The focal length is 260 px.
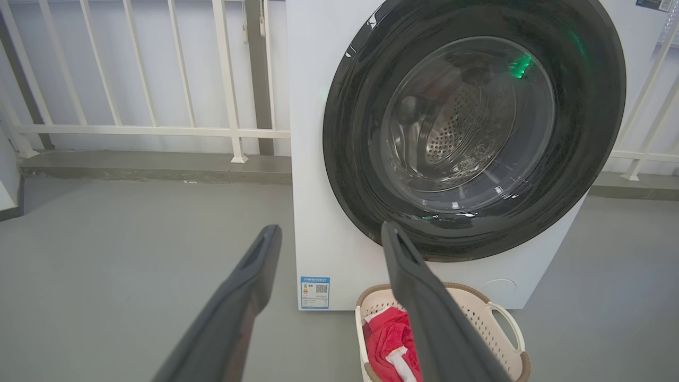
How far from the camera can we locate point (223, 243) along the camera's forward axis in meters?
0.877

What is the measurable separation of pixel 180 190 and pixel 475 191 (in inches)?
45.95

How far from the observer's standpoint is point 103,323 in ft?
1.995

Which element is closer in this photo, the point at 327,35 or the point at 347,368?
the point at 327,35

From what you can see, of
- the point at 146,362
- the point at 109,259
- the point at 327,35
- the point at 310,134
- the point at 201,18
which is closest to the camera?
the point at 327,35

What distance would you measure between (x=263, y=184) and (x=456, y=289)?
0.916 metres

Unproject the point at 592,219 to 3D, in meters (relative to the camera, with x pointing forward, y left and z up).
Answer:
(1.072, -1.073, -0.146)

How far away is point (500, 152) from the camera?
497mm

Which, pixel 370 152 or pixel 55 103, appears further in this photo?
pixel 55 103

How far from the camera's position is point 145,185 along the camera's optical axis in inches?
47.29

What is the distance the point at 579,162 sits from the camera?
427 millimetres

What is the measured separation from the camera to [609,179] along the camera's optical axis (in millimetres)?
1278

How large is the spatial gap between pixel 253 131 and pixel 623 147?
1776mm

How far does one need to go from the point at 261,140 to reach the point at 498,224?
1027mm

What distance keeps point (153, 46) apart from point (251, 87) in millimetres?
411

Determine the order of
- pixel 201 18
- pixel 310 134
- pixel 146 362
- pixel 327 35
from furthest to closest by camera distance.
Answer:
pixel 201 18, pixel 146 362, pixel 310 134, pixel 327 35

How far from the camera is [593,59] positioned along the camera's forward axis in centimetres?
35.2

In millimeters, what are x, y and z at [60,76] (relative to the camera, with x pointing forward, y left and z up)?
(1109, 1212, 477)

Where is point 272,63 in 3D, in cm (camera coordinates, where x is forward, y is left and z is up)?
(104.6, 25.4, 47.7)

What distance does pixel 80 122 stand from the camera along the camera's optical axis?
47.38 inches

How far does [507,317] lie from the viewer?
0.485 meters

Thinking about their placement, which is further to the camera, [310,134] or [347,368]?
[347,368]

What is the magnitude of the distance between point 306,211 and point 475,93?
358 millimetres
